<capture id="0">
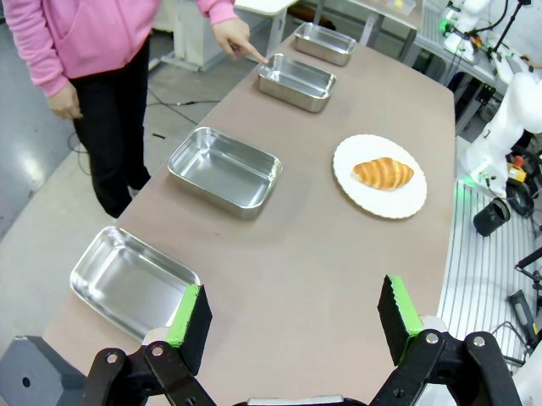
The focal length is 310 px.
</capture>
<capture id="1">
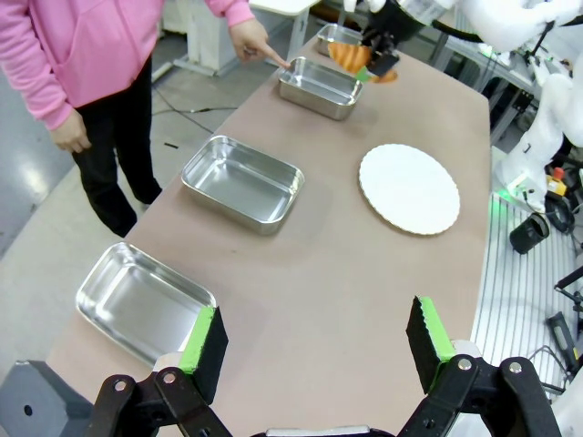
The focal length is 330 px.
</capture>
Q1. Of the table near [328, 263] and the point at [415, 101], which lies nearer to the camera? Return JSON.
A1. {"result": "table near [328, 263]"}

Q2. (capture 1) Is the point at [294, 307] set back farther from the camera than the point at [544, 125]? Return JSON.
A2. {"result": false}

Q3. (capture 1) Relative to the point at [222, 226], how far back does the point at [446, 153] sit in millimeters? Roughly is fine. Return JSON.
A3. {"result_mm": 187}

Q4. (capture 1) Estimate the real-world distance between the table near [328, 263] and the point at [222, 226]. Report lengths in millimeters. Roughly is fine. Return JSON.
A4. {"result_mm": 184}

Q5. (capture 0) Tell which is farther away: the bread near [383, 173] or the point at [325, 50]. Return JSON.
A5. {"result": "point at [325, 50]"}

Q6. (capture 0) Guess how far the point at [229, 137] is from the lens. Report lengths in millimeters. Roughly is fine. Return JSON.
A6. {"result_mm": 565}

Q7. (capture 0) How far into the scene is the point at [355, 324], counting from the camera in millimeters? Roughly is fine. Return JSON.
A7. {"result_mm": 471}

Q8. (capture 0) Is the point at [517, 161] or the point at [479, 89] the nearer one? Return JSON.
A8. {"result": "point at [517, 161]"}

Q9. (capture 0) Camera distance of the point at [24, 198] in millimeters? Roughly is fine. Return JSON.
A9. {"result_mm": 1421}

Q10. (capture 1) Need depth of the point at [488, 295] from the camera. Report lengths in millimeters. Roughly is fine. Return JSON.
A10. {"result_mm": 712}

